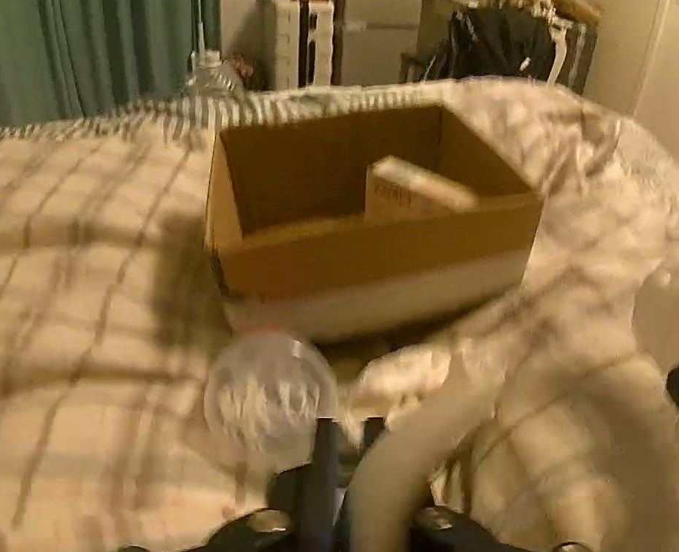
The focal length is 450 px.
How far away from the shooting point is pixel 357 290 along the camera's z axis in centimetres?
28.0

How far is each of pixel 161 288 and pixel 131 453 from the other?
0.152 m

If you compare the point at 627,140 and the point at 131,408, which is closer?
the point at 131,408

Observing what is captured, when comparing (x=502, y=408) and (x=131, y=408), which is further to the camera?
(x=502, y=408)

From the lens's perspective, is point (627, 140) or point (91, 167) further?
point (627, 140)

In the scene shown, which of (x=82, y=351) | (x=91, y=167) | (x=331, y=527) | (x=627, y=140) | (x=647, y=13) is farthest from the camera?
(x=647, y=13)

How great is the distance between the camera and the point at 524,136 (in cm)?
47.3

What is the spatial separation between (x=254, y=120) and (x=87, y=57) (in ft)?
6.632

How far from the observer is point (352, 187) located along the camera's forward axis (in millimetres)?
440

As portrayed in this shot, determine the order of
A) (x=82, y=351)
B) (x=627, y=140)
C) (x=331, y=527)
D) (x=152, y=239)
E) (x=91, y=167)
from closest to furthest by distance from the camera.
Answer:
(x=331, y=527), (x=82, y=351), (x=152, y=239), (x=91, y=167), (x=627, y=140)

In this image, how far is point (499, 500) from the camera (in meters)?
0.194

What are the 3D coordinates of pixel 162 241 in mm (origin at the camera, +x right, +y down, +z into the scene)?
(-149, -31, 362)

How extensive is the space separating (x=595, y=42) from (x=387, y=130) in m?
2.723

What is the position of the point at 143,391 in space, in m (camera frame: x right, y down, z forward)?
(-0.107, 0.061, 0.225)

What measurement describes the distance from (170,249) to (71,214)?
0.315 ft

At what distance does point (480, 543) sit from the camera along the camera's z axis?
0.066 meters

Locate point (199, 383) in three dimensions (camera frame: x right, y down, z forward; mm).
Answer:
(-82, 62, 251)

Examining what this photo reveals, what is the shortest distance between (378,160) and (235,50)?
6.994 ft

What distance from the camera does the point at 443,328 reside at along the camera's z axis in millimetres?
310

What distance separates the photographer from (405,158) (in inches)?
17.10

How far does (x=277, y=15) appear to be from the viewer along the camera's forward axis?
174.6cm

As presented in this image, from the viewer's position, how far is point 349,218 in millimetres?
455

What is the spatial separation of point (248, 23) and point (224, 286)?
2.299 meters
